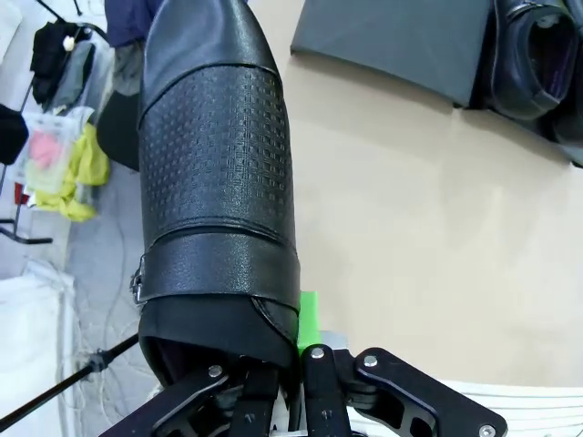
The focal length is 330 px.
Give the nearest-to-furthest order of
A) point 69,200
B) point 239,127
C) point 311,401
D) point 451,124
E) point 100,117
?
point 311,401 < point 239,127 < point 451,124 < point 100,117 < point 69,200

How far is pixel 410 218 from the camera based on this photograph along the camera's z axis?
1.296 feet

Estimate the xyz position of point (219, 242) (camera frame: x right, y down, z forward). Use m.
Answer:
(-0.025, 0.006, 0.110)

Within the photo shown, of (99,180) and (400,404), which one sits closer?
(400,404)

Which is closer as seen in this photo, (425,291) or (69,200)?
(425,291)

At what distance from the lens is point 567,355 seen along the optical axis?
39.1 centimetres

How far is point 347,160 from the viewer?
15.57 inches

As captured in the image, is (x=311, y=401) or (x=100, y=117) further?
(x=100, y=117)

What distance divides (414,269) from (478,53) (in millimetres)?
278

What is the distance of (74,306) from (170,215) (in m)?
1.651

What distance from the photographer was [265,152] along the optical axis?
4.92 inches

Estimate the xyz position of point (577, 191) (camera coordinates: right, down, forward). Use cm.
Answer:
(44.8, -5.1, 38.6)

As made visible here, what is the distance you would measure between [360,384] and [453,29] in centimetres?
38.0

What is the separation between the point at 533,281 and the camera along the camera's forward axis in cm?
39.1

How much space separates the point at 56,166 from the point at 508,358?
1606 millimetres

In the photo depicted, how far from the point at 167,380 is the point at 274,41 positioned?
0.412 m

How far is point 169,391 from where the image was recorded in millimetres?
92

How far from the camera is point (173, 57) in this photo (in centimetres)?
13.2

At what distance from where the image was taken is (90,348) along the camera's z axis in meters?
1.325

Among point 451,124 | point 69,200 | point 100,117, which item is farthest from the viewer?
point 69,200

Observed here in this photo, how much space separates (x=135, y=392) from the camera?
1323mm

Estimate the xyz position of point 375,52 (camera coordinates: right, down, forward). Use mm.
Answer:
(89, -188, 323)

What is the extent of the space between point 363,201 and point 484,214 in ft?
0.556
